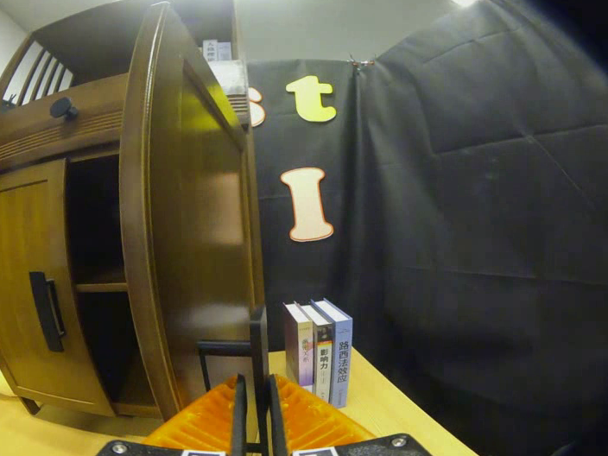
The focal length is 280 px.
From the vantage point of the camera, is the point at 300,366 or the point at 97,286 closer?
the point at 97,286

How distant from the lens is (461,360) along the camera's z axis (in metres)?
0.586

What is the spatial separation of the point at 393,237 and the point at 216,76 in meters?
0.746

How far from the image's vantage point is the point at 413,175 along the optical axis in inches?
32.74

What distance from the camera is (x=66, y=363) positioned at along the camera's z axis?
0.899ft

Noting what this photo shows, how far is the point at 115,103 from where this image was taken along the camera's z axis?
1.028 feet

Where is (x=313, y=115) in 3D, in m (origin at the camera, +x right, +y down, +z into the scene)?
(0.061, -0.546, 1.106)

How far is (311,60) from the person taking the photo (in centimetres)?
115.0

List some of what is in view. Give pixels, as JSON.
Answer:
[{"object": "light wooden tabletop", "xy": [43, 444]}]

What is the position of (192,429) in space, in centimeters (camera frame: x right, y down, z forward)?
(-3.7, 8.3, 6.9)

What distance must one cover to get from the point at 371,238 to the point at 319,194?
0.926 feet

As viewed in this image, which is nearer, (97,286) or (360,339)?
(97,286)

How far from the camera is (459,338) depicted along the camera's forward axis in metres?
0.608

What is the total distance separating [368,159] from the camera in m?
1.069

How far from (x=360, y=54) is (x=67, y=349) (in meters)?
1.693

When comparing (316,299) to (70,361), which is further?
(316,299)

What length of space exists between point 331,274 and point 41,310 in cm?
99.3

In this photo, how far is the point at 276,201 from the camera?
1073 mm
